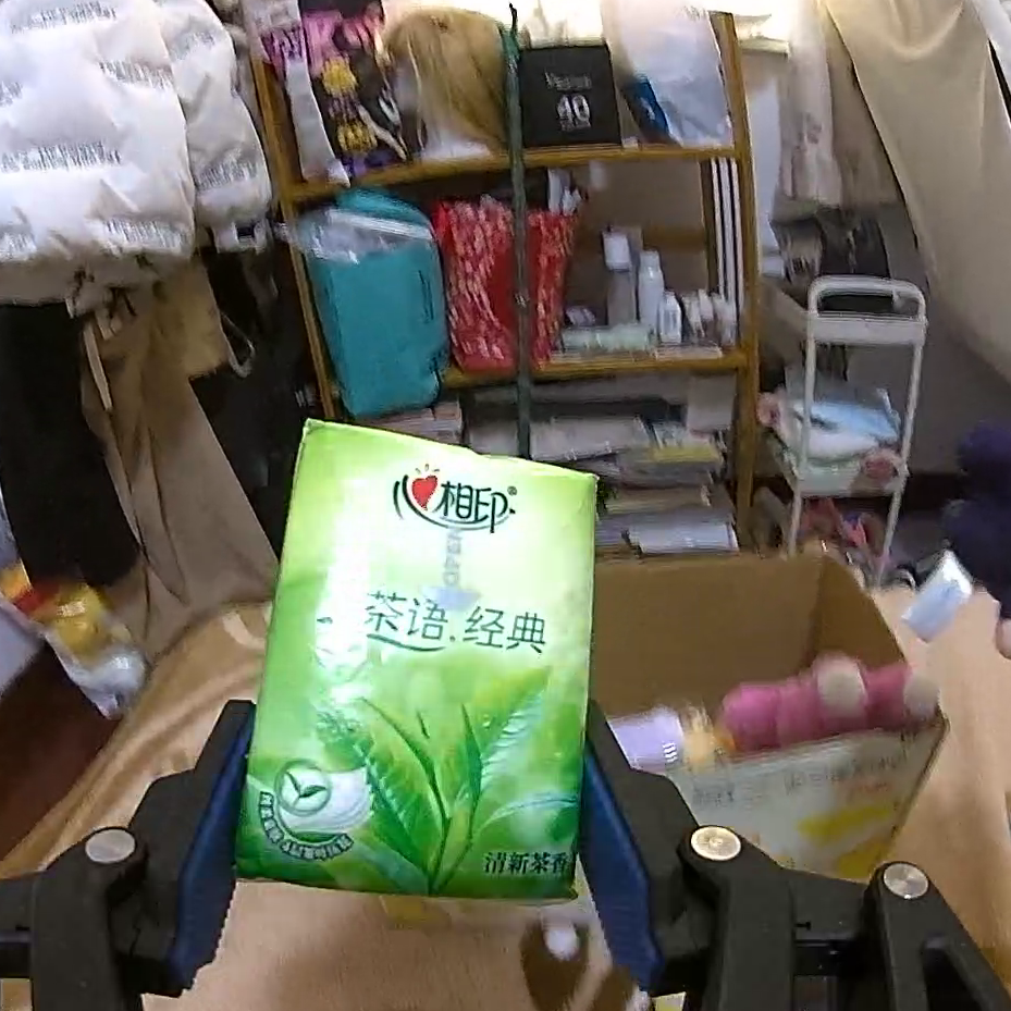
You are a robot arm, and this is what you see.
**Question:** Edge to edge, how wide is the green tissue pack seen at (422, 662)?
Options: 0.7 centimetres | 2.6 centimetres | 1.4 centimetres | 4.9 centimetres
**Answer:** 4.9 centimetres

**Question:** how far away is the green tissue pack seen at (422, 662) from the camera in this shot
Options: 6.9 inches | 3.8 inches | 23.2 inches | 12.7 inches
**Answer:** 3.8 inches

